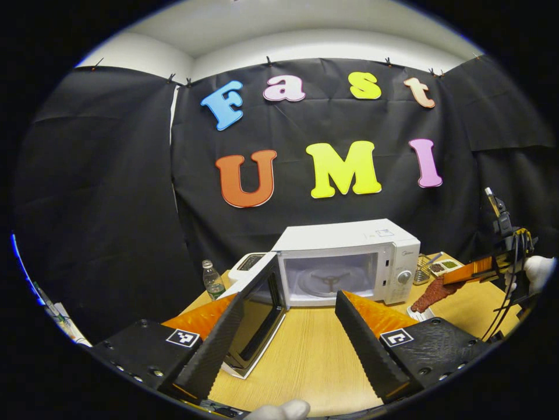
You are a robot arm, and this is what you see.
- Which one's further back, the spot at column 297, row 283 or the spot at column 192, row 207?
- The spot at column 192, row 207.
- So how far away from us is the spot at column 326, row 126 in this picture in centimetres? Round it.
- Approximately 80 centimetres.
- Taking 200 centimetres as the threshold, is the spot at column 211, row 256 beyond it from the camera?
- No.
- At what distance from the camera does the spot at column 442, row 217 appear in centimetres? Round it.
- Approximately 69 centimetres.
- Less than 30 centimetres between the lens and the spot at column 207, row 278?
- No.
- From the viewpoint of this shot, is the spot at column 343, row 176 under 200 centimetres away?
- Yes.
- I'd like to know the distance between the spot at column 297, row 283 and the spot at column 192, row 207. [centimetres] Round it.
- Approximately 66 centimetres.
